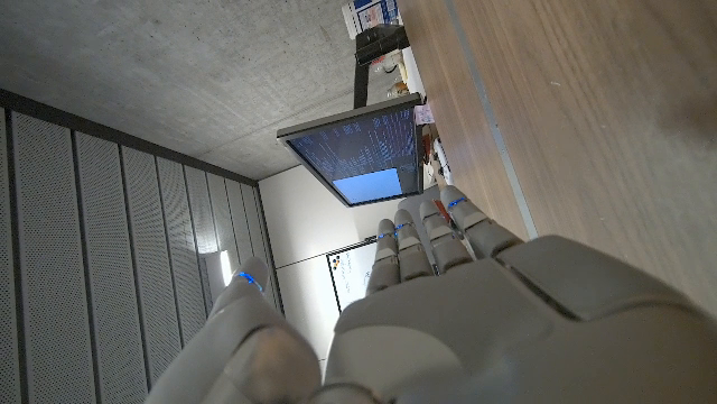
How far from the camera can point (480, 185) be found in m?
0.363

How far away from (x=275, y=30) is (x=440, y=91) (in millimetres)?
1081

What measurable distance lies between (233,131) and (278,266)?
1247 mm

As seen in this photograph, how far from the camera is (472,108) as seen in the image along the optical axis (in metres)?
0.306

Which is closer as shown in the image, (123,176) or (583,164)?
(583,164)

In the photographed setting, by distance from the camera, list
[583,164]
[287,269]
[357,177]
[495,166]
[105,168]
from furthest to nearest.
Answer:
[287,269]
[105,168]
[357,177]
[495,166]
[583,164]

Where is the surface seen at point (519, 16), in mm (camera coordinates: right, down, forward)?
(112, -128, 175)

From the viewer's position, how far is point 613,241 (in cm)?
14.9

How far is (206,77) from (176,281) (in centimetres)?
108.7

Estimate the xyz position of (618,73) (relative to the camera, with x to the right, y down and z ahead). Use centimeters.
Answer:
(12.2, -6.1, 11.7)

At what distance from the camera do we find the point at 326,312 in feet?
7.661

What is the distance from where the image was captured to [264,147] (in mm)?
2103

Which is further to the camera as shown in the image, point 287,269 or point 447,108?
point 287,269

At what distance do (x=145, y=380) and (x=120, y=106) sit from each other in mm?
1278

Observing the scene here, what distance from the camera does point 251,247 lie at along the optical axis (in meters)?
2.248

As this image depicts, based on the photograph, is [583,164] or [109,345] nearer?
[583,164]

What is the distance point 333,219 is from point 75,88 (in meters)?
1.764

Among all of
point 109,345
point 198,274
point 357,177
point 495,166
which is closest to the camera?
point 495,166

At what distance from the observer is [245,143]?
1951mm

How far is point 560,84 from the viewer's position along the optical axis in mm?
154

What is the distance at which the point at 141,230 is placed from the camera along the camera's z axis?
1390 mm

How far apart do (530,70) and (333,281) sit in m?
2.053

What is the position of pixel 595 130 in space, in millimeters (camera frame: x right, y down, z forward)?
(131, -43, 139)
